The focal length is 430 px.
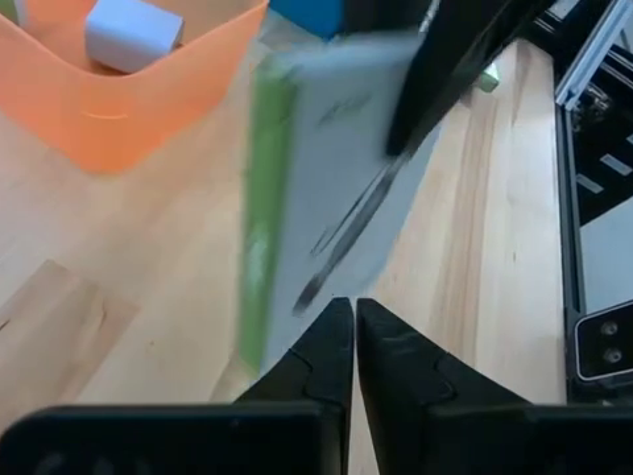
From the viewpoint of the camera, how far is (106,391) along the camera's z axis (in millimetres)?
159

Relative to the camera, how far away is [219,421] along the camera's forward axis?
0.03 meters

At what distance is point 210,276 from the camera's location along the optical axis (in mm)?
201

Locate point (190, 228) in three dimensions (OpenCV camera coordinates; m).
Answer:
(-0.062, -0.004, 0.210)

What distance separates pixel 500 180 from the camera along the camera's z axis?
341 mm

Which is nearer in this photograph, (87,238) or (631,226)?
(87,238)

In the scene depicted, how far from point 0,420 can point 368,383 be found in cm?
13.3

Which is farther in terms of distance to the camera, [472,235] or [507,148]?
[507,148]

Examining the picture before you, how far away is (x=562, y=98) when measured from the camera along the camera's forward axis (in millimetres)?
455

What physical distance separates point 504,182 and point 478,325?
14.1 cm

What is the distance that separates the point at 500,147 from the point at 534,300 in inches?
5.71

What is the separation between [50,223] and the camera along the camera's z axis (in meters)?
0.18

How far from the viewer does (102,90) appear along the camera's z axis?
15.9 cm

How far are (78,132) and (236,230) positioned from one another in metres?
0.08

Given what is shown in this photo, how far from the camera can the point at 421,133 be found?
0.422 ft

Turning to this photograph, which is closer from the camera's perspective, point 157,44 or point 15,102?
point 15,102

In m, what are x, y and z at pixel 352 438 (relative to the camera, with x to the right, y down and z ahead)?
(0.016, 0.090, 0.190)
